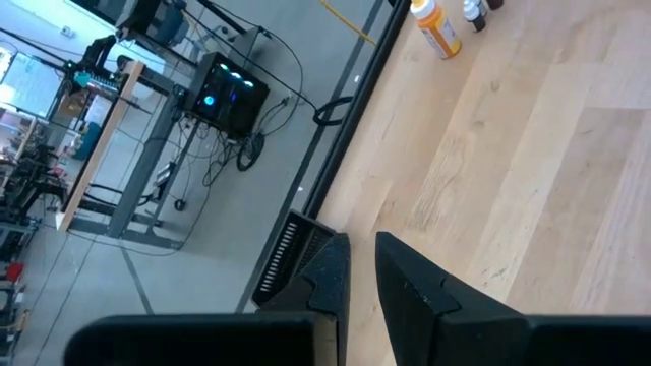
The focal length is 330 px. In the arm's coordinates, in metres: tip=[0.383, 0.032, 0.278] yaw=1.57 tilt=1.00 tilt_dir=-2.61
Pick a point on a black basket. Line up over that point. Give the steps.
Black basket: at (303, 237)
Going straight down, the gripper lands at: (526, 312)
Gap right in the picture ≈ -0.288 m
Gap up in the picture ≈ 0.131 m
Picture right, in the arm's axes = (cos(yaw), sin(yaw)) = (cos(1.57), sin(1.57)) = (0.001, 1.000)
Picture up, in the arm's axes = (-sin(yaw), cos(yaw)) = (-1.000, 0.001)
Move = gap right × picture right + gap up × picture up = -0.288 × (0.001, 1.000) + 0.131 × (-1.000, 0.001) = (-0.131, -0.288) m
Target = tip + move = (0.383, 0.032) + (-0.131, -0.288) = (0.252, -0.256) m
Distance to move = √((-0.131)² + (-0.288)²) = 0.316 m
Already lined up (within 0.02 m)? 0.316 ≥ 0.02, so no
